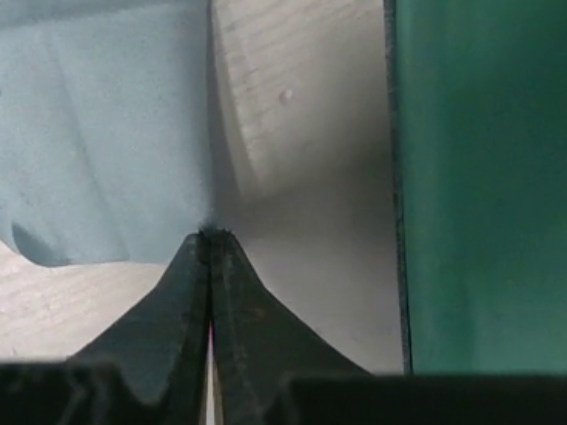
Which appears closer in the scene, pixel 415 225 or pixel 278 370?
pixel 278 370

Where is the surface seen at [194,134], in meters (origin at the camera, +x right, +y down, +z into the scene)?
(-0.020, -0.017, 0.144)

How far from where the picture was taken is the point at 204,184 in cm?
14.8

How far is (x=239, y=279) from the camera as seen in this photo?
11.2cm

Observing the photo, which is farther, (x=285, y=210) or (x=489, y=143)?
(x=285, y=210)

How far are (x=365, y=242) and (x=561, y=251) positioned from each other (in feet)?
0.132

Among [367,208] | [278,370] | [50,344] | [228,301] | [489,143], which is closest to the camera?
[278,370]

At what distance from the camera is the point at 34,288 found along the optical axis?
7.01 inches

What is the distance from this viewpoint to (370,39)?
0.135m

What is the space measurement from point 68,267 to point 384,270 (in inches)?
3.22

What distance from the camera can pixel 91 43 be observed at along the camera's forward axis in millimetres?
139

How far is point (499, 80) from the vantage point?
0.120 meters

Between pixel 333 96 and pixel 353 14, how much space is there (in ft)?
0.057

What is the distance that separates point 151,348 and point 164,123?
2.81 inches

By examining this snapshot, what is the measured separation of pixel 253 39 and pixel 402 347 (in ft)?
0.259

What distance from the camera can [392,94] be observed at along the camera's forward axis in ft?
0.453

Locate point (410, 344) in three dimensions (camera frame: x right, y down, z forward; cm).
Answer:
(2.7, 2.8, 14.9)

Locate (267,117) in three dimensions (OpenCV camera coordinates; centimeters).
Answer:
(-0.4, -2.1, 14.6)

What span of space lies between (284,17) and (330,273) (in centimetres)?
5.9

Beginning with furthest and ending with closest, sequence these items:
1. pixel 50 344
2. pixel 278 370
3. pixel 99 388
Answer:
1. pixel 50 344
2. pixel 278 370
3. pixel 99 388

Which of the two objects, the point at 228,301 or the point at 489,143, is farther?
the point at 489,143

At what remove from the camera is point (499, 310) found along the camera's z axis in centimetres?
13.9

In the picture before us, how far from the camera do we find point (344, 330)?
0.162 metres
